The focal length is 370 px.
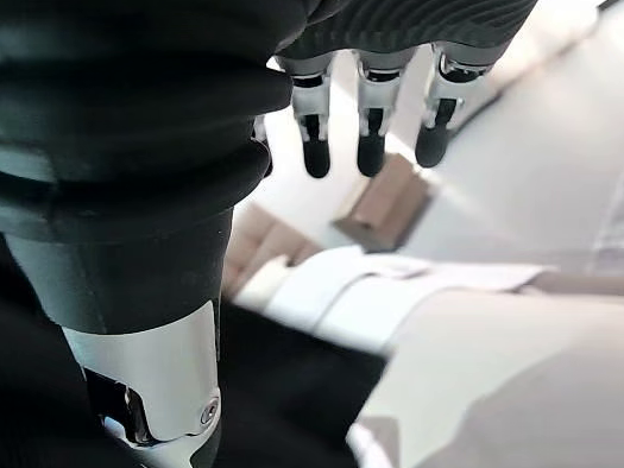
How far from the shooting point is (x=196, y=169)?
0.064 metres

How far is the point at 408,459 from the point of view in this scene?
14.93 inches

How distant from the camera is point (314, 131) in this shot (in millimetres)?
203

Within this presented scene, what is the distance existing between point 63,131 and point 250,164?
0.101 feet

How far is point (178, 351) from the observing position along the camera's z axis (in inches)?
3.32

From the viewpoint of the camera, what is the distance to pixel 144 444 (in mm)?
97

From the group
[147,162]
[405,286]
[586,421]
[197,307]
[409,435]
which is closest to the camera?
[147,162]

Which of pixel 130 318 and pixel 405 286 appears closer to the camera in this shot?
pixel 130 318

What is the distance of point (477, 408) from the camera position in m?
0.359

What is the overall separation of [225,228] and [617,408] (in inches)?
13.38

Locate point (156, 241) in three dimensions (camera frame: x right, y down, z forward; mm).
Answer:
(-27, 1, 66)

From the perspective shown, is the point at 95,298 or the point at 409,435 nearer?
the point at 95,298

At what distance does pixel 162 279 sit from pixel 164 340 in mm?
18

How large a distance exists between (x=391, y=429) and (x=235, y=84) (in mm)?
465

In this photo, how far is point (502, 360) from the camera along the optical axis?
1.239 feet

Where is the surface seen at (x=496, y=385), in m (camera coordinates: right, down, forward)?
(0.185, 0.152, 0.361)

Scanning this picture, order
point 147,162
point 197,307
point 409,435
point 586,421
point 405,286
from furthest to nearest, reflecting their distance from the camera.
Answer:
point 405,286
point 409,435
point 586,421
point 197,307
point 147,162

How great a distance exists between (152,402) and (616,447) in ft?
1.059

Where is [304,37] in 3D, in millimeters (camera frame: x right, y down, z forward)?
(-2, -47, 94)

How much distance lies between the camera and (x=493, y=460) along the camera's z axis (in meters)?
0.309

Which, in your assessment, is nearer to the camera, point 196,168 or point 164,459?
point 196,168

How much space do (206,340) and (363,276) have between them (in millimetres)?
822

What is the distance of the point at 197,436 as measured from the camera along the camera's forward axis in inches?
4.02
